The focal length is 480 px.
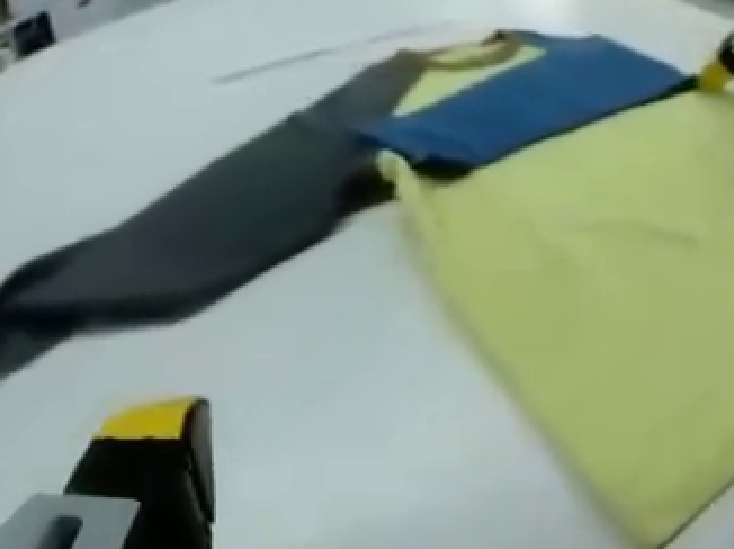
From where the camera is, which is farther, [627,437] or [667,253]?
[667,253]

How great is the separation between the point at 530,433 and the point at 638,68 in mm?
372

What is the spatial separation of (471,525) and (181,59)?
60.7cm

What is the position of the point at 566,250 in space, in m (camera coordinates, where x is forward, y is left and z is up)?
(0.241, -0.106, 0.011)

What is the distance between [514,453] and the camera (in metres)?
0.174

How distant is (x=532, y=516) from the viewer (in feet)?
0.508

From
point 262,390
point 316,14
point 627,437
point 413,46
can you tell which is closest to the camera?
point 627,437

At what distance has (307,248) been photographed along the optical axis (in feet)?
0.895

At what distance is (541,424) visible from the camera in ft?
0.590

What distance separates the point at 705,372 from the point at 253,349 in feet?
0.696

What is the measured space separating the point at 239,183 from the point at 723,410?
314 millimetres

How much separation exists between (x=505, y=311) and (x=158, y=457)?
17.3 centimetres

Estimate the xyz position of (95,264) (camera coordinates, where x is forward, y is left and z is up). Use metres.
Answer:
(0.273, 0.177, 0.000)

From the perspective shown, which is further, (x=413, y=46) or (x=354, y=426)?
(x=413, y=46)

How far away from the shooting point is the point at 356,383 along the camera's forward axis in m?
0.208

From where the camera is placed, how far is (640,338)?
7.70 inches

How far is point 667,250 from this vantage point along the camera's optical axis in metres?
0.229

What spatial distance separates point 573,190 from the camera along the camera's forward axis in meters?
0.275

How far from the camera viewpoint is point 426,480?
0.173 meters

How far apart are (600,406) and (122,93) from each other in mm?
577

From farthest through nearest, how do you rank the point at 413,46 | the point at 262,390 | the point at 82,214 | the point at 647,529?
the point at 413,46
the point at 82,214
the point at 262,390
the point at 647,529

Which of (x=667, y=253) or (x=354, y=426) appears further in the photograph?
(x=667, y=253)

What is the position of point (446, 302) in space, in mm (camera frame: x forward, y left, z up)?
(231, -38, -14)
